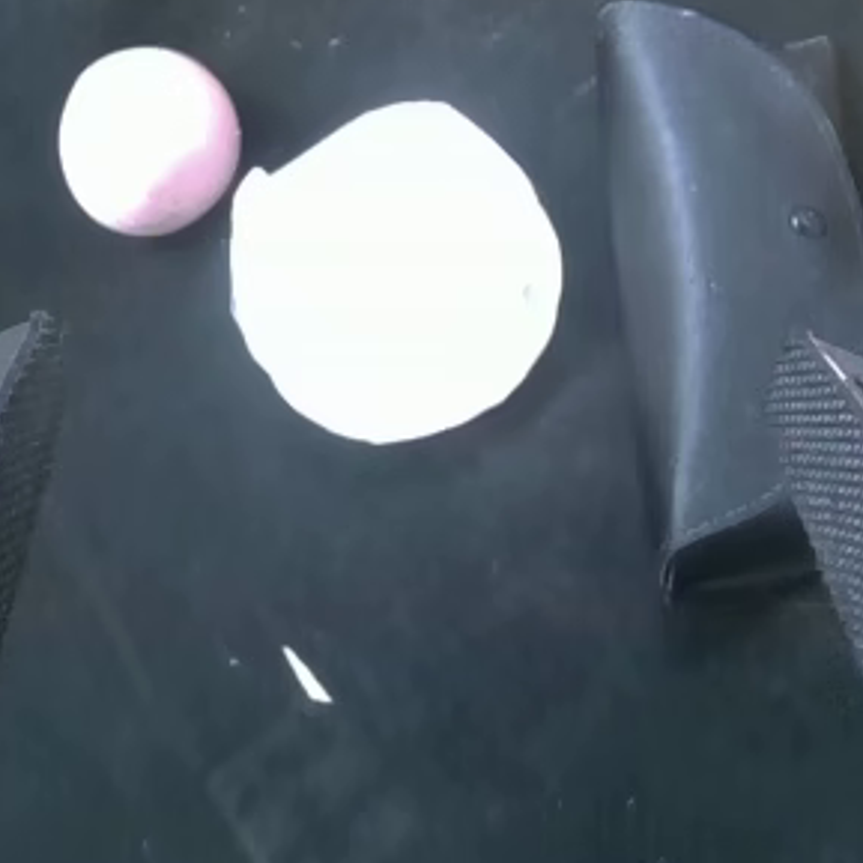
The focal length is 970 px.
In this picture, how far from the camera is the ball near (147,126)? Approximately 34.3 centimetres.
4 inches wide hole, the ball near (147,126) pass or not Yes.
